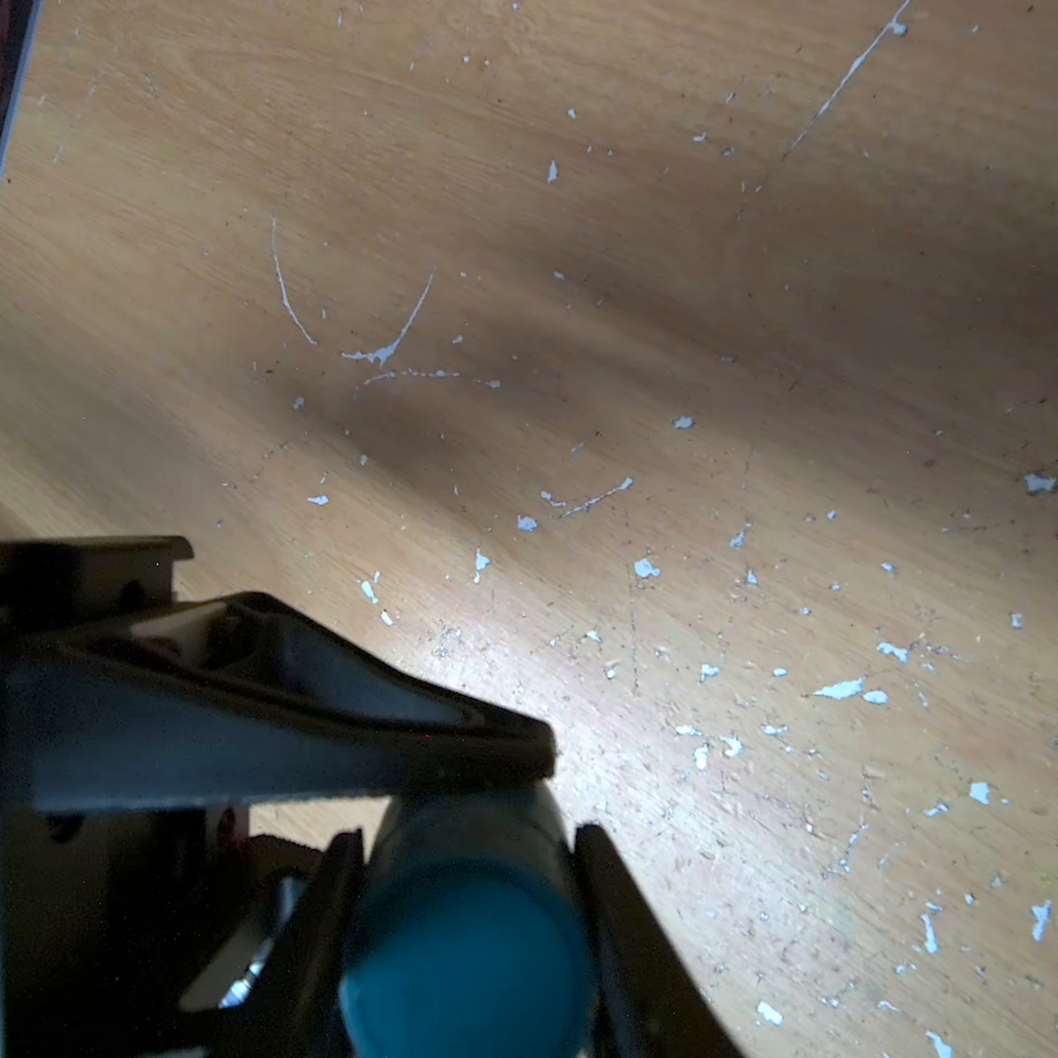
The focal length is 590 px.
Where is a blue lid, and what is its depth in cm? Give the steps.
Position in the image: (470, 957)
Edges: (346, 961), (589, 961)
Apparent span = 589 - 346 = 243 px
Physical span ≈ 2.8 cm
Depth = focal length * physical span / apparent span = 590 * 2.8 / 243 = 6.8 cm
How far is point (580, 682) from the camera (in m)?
0.237
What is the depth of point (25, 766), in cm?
8.2
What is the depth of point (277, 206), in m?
0.292
